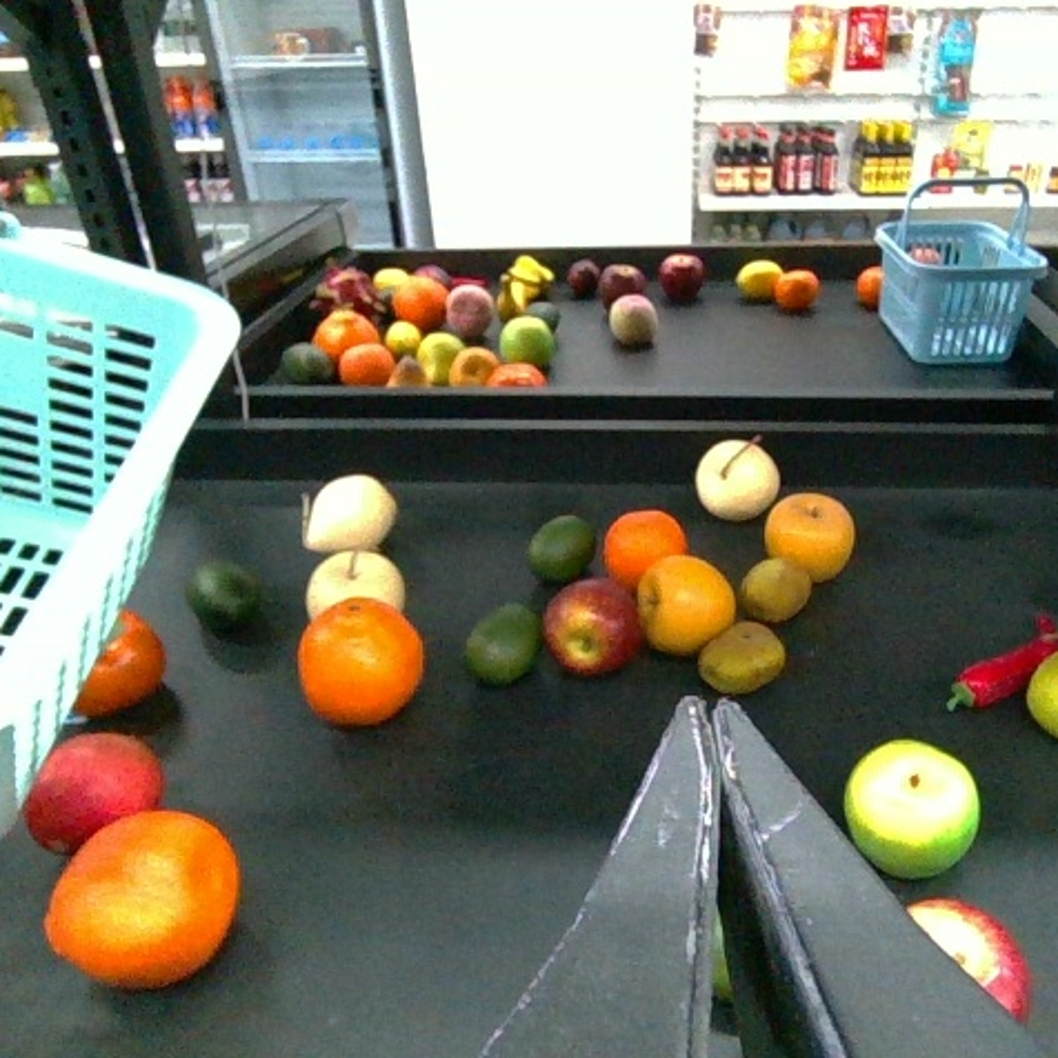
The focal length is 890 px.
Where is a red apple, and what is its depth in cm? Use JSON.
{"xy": [592, 630], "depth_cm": 71.0}
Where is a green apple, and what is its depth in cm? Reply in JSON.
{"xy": [912, 796], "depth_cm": 55.1}
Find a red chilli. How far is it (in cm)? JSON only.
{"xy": [996, 679], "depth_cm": 69.8}
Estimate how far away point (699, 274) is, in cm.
165.3
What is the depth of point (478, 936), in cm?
54.0
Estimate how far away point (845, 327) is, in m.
1.50
